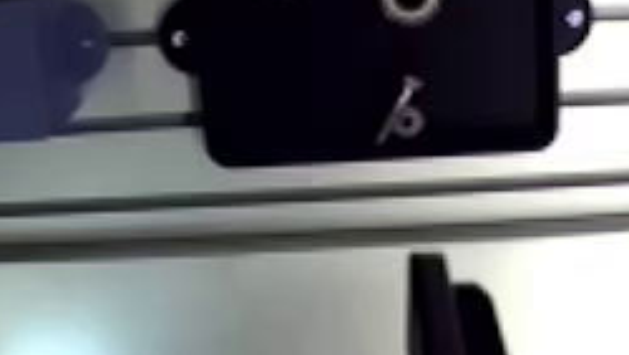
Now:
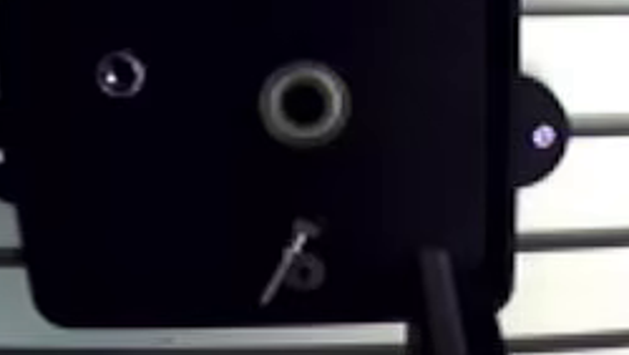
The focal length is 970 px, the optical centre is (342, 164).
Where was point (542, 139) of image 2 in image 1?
[573, 21]
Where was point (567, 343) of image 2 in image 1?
[597, 179]
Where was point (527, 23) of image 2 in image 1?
out of view
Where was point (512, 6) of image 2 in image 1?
out of view
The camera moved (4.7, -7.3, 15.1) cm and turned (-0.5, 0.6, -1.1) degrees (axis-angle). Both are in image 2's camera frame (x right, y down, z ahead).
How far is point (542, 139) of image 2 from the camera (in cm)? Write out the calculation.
Same point in image 1: (573, 21)
Lens distortion: too large to triangulate
Depth ≈ 37.5 cm
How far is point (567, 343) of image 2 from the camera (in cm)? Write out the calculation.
Same point in image 1: (597, 179)
Lens distortion: too large to triangulate
Depth ≈ 41.9 cm
